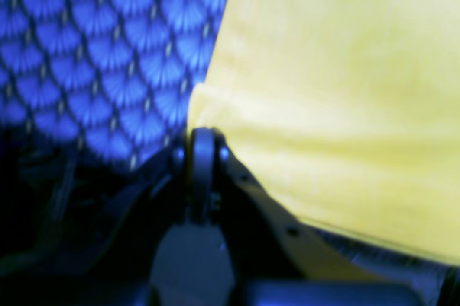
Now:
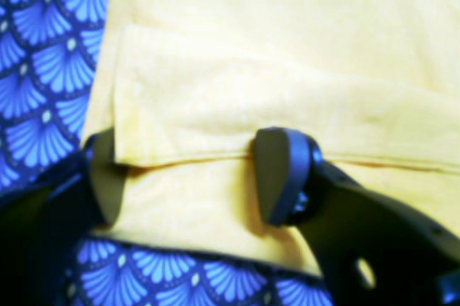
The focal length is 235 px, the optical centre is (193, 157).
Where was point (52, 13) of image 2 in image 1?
out of view
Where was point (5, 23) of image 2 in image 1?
out of view
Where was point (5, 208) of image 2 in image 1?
on the gripper
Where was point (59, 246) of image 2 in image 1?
on the gripper
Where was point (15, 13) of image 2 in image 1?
out of view
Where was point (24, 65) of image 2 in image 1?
out of view
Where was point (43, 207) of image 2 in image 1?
on the gripper
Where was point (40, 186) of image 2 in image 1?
on the gripper
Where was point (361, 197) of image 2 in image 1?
on the gripper
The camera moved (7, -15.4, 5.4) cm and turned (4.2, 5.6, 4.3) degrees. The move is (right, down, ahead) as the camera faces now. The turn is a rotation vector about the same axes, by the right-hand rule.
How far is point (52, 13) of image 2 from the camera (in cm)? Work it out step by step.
Match in image 1: out of view, so can't triangulate
Depth by eye ≈ 12.3 cm
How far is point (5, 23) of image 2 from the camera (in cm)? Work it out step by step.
Match in image 1: out of view, so can't triangulate
Depth by eye ≈ 12.2 cm
